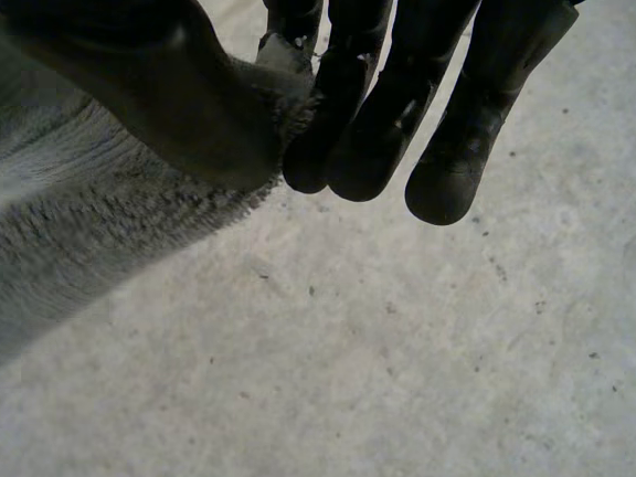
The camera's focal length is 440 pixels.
<question>Checking: how far is the surface at x=331, y=213 from my camera right now, in centimeters?</question>
<answer>Approximately 59.3 centimeters.</answer>
<question>In three-dimensional space, how far apart are the surface at x=599, y=124 and the surface at x=367, y=319, in centimeters?</question>
<answer>Approximately 50.8 centimeters.</answer>
<question>Depth estimate for the surface at x=599, y=124, please. I need it in centimeters.</question>
<answer>Approximately 71.4 centimeters.</answer>
<question>am i right that the surface at x=163, y=406 is further from camera than the surface at x=573, y=149
Write 1 for yes and 0 for no.</question>
<answer>0</answer>
<question>Could you work out the distance between the surface at x=477, y=235 and the surface at x=581, y=139, in centimeters?</question>
<answer>Approximately 25.6 centimeters.</answer>
<question>What is the depth value of the surface at x=581, y=139, in centimeters?</question>
<answer>Approximately 70.0 centimeters.</answer>
